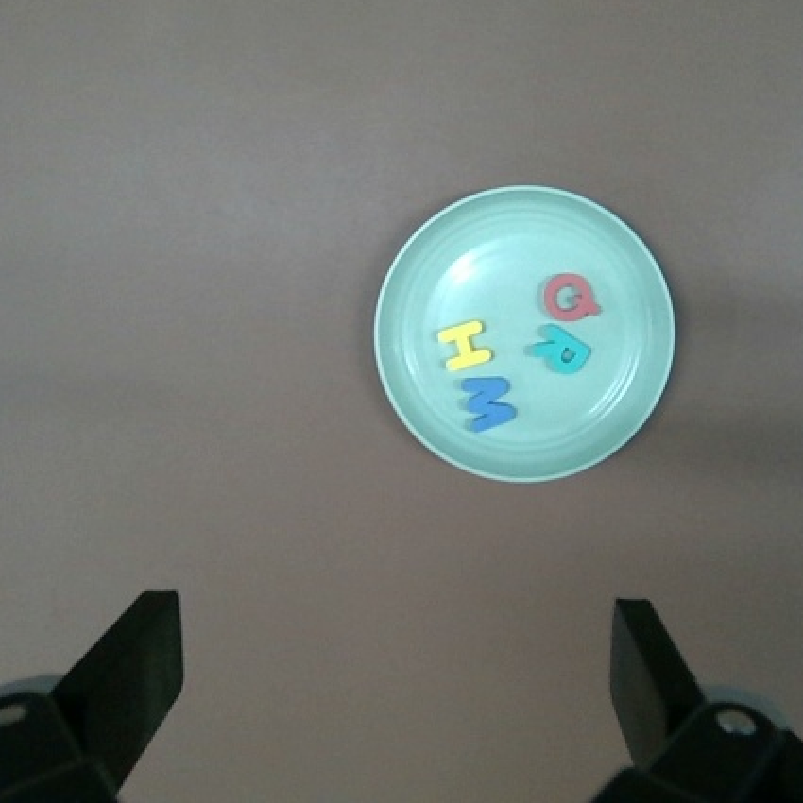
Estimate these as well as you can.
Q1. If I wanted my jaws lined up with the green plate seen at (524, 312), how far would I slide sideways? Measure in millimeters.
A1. right by 65 millimetres

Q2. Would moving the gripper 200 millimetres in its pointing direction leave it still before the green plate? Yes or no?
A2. yes

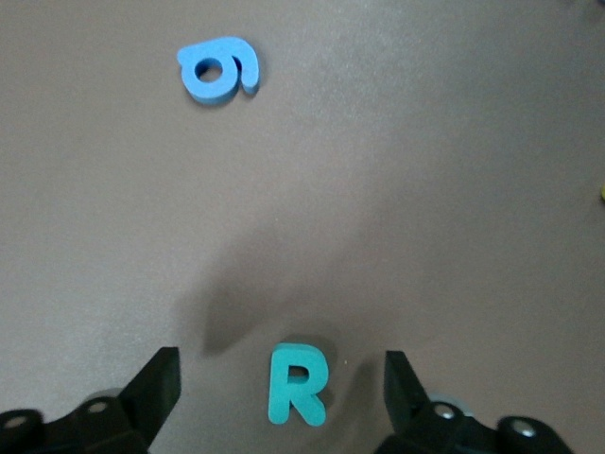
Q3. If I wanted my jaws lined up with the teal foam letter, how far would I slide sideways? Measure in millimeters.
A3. right by 6 millimetres

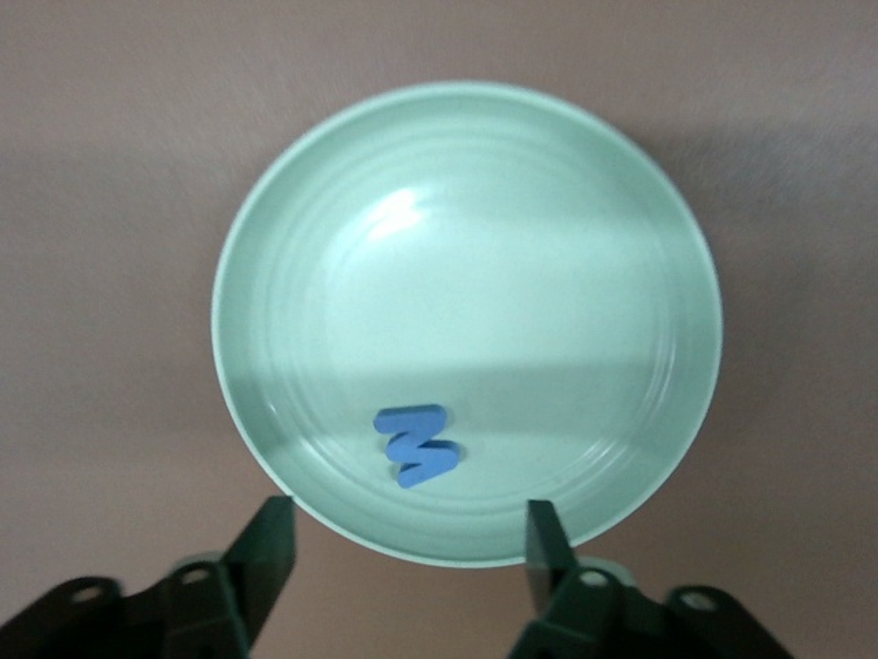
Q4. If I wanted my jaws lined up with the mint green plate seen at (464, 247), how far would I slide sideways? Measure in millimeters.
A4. right by 19 millimetres

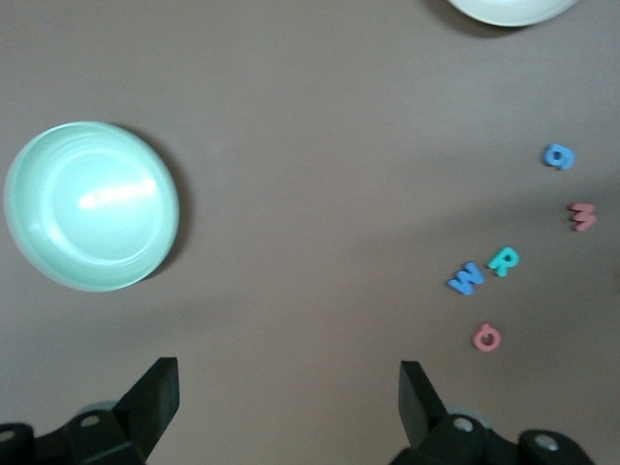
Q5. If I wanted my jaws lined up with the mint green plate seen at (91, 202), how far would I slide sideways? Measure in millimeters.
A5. left by 262 millimetres

